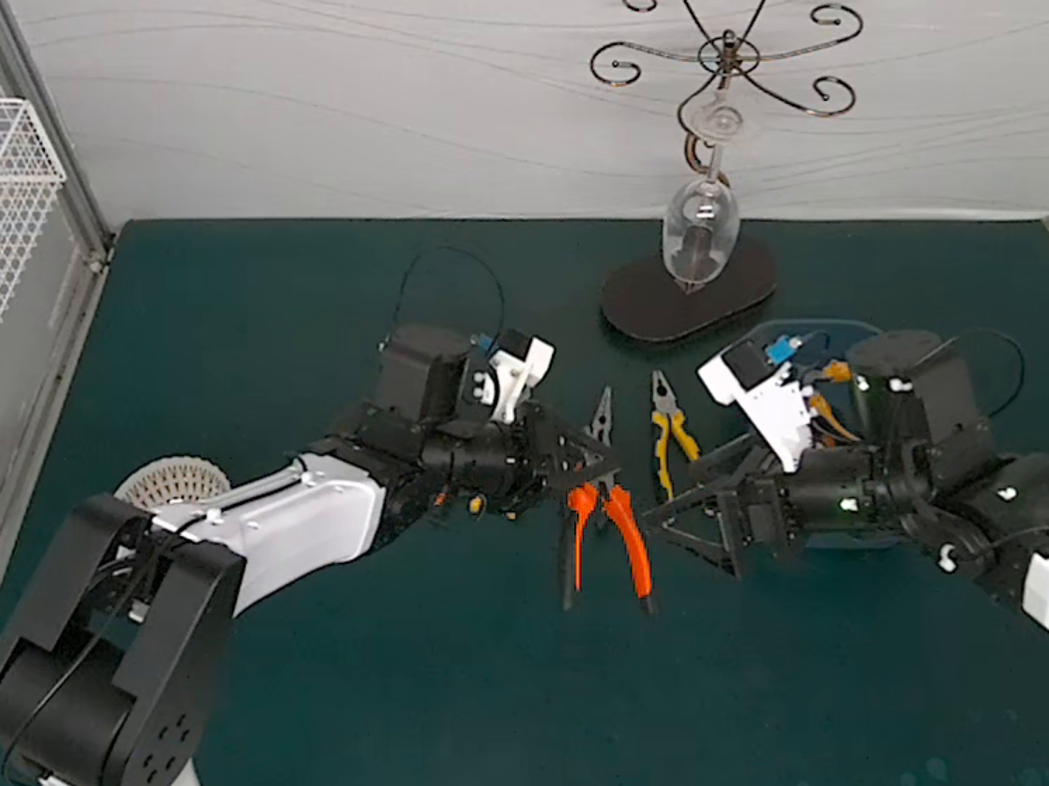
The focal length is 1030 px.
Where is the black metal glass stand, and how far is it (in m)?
(645, 306), 1.152 m
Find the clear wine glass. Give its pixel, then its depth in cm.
(702, 225), 98.0 cm
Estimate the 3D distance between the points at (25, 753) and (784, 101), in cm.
73.0
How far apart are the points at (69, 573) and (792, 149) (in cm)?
93.9
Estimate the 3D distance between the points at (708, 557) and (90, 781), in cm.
39.1
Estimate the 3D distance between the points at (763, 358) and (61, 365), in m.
0.852
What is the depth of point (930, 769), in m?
0.844
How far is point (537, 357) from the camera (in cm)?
87.0
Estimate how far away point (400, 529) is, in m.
0.712
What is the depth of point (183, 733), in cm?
49.5
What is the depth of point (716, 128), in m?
0.867
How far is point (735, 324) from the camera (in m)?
1.146
